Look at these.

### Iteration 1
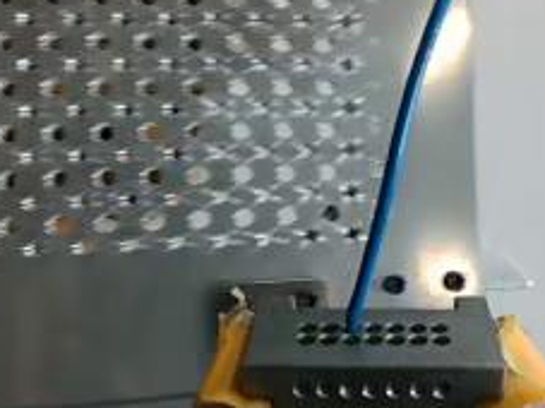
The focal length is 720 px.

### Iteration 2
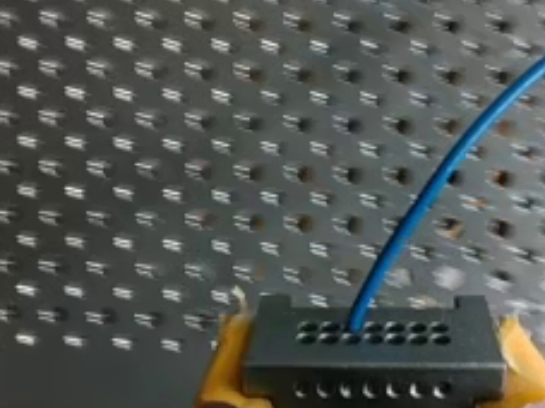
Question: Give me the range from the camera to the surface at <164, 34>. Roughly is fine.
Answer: The z-distance from the camera to the surface at <164, 34> is 31 centimetres.

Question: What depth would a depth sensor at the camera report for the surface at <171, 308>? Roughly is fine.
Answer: The surface at <171, 308> appears at a camera distance of 30 centimetres.


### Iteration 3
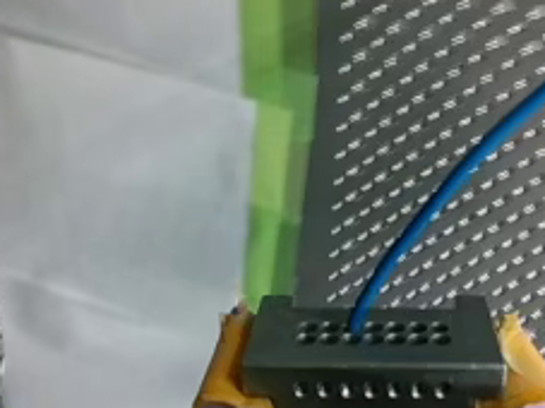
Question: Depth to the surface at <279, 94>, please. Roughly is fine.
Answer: The surface at <279, 94> has a depth from the camera of 49 centimetres.

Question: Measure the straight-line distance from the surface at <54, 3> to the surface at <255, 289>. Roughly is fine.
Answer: The Euclidean distance from the surface at <54, 3> to the surface at <255, 289> measures 25 centimetres.

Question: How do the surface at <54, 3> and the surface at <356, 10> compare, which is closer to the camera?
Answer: In this photo, of the surface at <54, 3> and the surface at <356, 10>, the one closer to the camera is the surface at <356, 10>.

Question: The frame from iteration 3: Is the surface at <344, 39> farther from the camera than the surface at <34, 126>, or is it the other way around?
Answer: Seen from the camera, of the surface at <344, 39> and the surface at <34, 126> the further one is the surface at <34, 126>.

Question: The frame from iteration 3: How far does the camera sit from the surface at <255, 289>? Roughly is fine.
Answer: The estimated depth of the surface at <255, 289> from the camera is 57 centimetres.

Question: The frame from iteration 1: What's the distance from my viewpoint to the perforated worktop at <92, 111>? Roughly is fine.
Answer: The perforated worktop at <92, 111> is at a depth of 34 centimetres.

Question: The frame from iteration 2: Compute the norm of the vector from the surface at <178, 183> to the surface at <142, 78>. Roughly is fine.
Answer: The straight-line distance between the surface at <178, 183> and the surface at <142, 78> is 5 centimetres.

